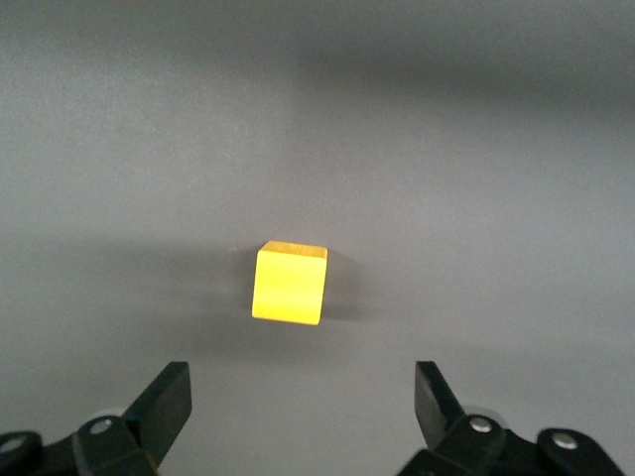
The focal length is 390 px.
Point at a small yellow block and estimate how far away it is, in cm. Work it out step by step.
Pixel: (290, 268)
Edges: (255, 278), (323, 286)
Size in the image = sqrt((323 - 255)^2 + (286 - 278)^2) = 68 px
Physical size ≈ 4.8 cm
Depth = focal length * physical size / size in the image = 390 * 4.8 / 68 = 27.5 cm
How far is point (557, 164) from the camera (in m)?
0.307
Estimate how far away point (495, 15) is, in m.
0.293
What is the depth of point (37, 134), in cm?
30.6
